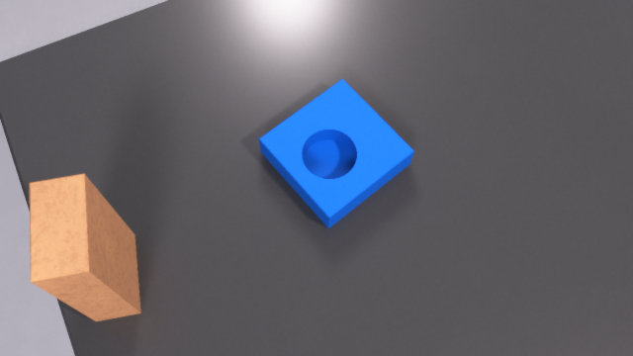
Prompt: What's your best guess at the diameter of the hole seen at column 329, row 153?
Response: 1.2 inches

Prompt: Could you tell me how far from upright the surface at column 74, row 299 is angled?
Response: 0°

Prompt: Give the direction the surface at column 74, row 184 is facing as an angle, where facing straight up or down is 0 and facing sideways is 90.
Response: 0°

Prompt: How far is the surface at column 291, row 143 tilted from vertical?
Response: 90°

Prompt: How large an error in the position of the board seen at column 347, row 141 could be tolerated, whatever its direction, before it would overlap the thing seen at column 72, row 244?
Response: 3.3 inches

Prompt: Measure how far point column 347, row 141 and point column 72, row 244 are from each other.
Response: 6.5 inches

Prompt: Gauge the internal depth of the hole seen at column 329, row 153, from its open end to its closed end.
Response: 0.5 inches

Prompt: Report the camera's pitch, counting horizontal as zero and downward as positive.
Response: 67°

